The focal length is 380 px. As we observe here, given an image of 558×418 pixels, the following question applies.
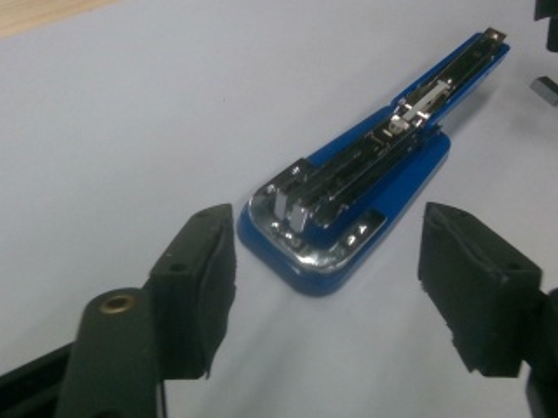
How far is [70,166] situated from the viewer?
0.643 ft

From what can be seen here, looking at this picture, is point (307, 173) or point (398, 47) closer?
point (307, 173)

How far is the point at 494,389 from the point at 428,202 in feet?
0.335

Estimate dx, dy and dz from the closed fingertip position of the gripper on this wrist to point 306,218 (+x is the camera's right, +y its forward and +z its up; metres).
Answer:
(-0.003, 0.035, 0.004)

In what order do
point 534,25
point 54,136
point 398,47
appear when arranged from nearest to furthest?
point 54,136, point 398,47, point 534,25

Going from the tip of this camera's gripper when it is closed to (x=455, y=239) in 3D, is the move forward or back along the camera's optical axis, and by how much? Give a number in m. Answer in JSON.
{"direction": "back", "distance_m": 0.032}

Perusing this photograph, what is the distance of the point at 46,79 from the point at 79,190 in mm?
95

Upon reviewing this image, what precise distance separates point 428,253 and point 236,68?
208 millimetres

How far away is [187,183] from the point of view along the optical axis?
0.645ft

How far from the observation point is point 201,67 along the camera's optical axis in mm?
257

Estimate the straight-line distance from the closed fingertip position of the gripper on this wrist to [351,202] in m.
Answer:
0.057

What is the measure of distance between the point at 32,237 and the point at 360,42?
259 millimetres

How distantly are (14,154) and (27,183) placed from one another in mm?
23

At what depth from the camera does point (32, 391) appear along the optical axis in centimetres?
6.4

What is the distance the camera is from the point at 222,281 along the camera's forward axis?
0.284 feet

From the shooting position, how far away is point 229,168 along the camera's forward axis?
0.675ft

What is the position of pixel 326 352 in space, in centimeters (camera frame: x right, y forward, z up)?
(1.9, 15.2, -5.8)

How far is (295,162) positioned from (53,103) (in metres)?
0.148

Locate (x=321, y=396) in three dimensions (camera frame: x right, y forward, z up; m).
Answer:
(0.016, 0.142, -0.071)

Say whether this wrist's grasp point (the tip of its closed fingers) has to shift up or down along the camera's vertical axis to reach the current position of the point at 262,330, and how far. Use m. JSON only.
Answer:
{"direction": "down", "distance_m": 0.042}

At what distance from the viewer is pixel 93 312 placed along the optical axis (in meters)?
0.068

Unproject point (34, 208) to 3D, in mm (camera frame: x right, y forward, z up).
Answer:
(-114, 179, 0)

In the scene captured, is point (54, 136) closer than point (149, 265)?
No

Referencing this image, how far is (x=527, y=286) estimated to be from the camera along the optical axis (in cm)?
6.7

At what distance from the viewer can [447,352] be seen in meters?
0.156

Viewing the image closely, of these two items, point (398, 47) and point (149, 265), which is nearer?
point (149, 265)

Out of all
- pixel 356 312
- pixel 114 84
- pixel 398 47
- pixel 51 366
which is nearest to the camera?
pixel 51 366
